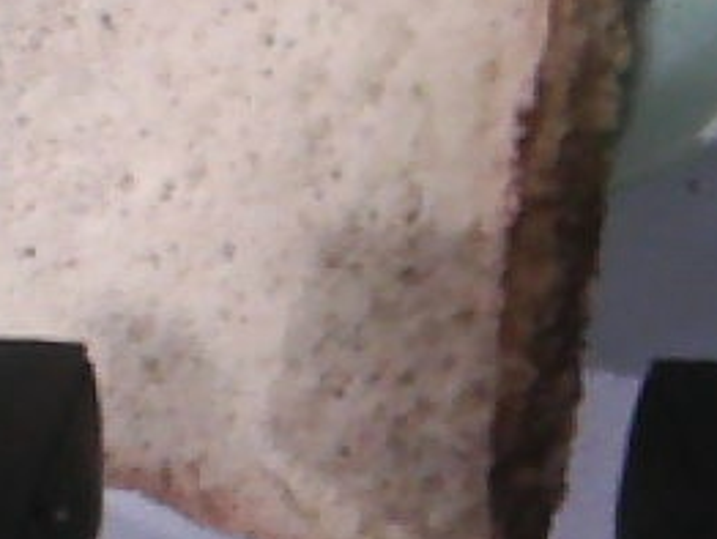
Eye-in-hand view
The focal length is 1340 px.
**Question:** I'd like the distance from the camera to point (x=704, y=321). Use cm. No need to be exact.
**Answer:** 15

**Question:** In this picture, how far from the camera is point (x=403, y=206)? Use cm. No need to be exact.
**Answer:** 13

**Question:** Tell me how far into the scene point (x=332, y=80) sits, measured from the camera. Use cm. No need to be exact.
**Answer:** 14

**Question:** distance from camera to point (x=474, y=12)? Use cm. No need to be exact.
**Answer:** 12

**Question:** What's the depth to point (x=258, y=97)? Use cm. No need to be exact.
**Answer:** 14

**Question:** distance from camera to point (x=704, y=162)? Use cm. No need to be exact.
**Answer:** 15

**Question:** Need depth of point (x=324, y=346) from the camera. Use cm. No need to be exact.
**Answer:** 14

